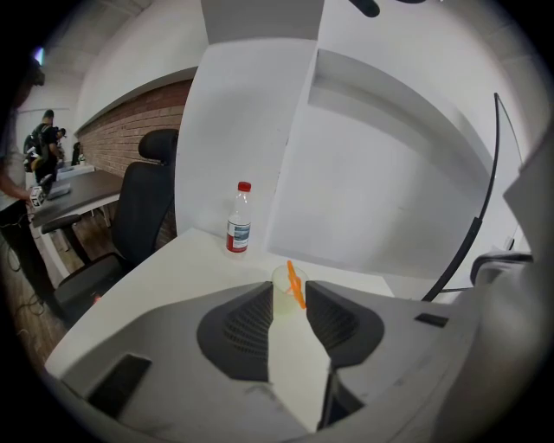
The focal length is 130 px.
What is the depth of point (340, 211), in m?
0.520
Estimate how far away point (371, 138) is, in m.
0.401
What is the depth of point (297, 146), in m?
0.454
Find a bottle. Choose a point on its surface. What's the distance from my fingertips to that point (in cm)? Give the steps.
Where the fingertips would meet: at (289, 279), depth ≈ 11.0 cm
Bottle: at (239, 220), depth ≈ 31.7 cm
Forward = object depth − fingertip depth = 31.7 − 11.0 = 20.7 cm
Right of the fingertips ≈ -11.0 cm
Down from the fingertips ≈ -5.1 cm
Total distance = √(forward² + right² + down²) = √(20.7² + (-11.0)² + (-5.1)²) = 24.0 cm
